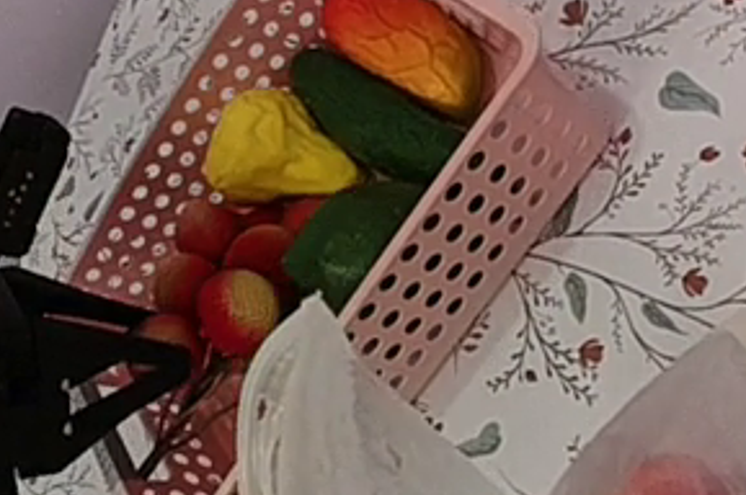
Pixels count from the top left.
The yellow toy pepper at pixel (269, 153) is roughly 6.3 centimeters across.
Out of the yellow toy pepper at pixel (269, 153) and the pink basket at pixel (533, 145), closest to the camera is the pink basket.
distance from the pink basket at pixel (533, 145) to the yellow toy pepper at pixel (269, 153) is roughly 13.1 centimeters
